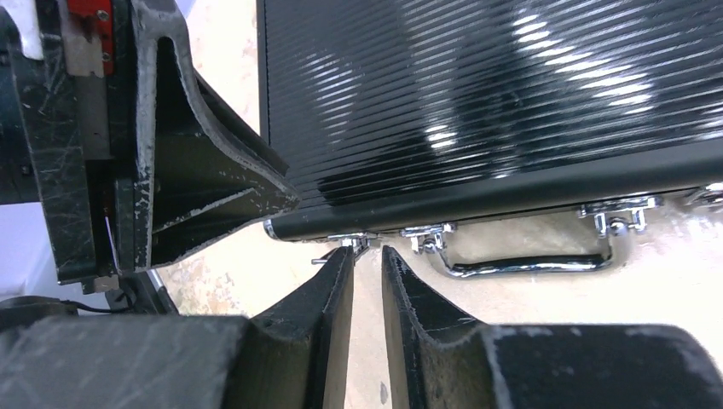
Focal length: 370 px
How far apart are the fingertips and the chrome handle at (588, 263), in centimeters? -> 12.6 centimeters
